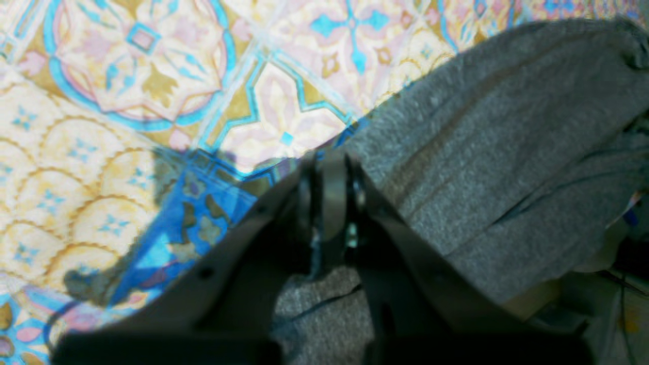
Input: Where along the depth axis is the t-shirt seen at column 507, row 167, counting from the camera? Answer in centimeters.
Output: Close to 21.8 centimeters.
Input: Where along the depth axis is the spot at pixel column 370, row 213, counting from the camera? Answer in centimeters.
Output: Close to 8.6 centimeters.
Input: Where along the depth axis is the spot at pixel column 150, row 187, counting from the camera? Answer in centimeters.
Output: Close to 15.5 centimeters.
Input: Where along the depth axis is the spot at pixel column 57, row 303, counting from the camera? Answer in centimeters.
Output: Close to 14.4 centimeters.
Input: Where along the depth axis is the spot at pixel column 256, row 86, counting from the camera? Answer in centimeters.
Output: Close to 17.2 centimeters.
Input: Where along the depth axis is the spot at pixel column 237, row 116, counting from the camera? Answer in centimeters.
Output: Close to 17.0 centimeters.
